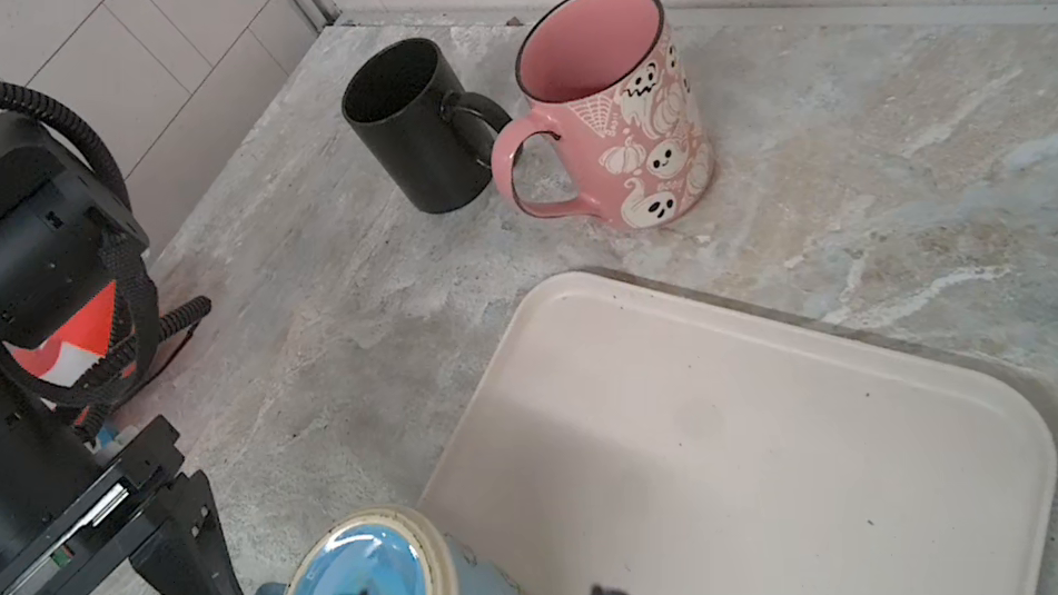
If I nudge the pink ghost mug near <636, 132> away from the black mug near <428, 127>, which way does it travel in the photo, right or left?
Options: left | right
Answer: right
Counting the pink ghost mug near <636, 132> and the black mug near <428, 127>, how many lie further left in the image than the black mug near <428, 127>: one or none?
Options: none | one
Answer: none
